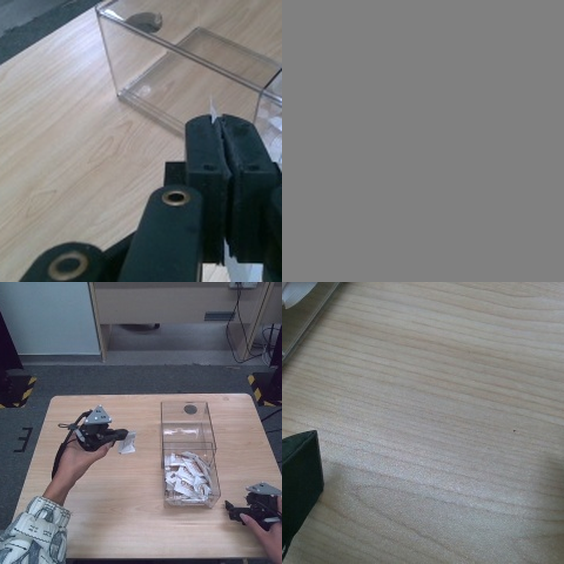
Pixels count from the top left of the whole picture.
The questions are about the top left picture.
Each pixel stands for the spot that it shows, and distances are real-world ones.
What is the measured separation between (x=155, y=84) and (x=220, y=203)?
0.756 ft

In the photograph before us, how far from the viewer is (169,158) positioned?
1.054 ft

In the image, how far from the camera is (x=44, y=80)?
40.2 cm

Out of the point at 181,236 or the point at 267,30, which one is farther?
the point at 267,30

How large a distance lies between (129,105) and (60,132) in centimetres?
7.7

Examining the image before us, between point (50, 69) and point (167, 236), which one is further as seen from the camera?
point (50, 69)

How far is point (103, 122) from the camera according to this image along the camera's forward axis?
0.356 m

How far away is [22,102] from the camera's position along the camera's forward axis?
385 millimetres

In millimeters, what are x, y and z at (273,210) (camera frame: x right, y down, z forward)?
(28, 15, 69)

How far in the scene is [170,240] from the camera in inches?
2.41

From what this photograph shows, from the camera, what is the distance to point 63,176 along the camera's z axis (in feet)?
1.059

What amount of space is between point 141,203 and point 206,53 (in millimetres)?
206

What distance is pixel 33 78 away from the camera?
1.331ft

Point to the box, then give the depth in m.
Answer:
(226, 31), 0.402 m

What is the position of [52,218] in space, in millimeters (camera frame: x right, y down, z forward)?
(-73, 65, 299)

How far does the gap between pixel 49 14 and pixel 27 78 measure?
1257mm

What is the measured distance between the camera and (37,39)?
1429mm

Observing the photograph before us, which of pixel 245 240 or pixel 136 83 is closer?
pixel 245 240
